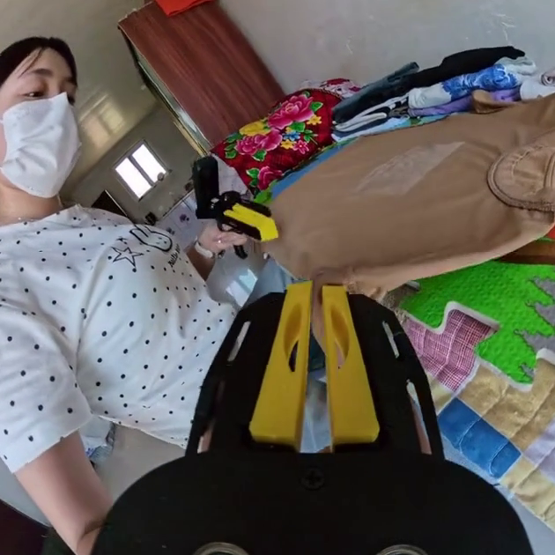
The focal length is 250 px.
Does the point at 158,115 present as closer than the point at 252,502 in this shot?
No

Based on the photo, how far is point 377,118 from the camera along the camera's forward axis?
76.5cm

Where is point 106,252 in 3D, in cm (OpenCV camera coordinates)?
(-24.4, -3.7, 31.1)

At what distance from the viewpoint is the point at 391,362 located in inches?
2.81

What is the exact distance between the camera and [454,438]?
149 mm

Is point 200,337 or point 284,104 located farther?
point 284,104

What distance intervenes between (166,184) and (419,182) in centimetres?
469.3

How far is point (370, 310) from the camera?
93mm

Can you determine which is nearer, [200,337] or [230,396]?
[230,396]

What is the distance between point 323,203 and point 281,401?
50.3cm

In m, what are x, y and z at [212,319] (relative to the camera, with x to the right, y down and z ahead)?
(-0.115, 0.072, 0.427)

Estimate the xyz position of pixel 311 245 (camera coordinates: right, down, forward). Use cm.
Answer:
(5.7, -5.5, 41.8)

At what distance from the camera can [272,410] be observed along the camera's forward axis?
64 millimetres

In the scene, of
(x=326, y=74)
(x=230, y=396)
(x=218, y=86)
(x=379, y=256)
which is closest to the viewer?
(x=230, y=396)

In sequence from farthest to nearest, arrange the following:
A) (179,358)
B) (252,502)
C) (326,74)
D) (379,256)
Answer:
1. (326,74)
2. (179,358)
3. (379,256)
4. (252,502)

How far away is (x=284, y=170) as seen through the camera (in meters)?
1.071

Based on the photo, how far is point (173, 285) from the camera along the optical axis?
0.386 m

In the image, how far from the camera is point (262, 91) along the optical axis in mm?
1607

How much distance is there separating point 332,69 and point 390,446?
1722mm

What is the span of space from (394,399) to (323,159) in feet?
3.295

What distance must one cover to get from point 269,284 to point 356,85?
117.7 cm

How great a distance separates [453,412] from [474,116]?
2.121ft

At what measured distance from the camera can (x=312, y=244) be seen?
0.418m
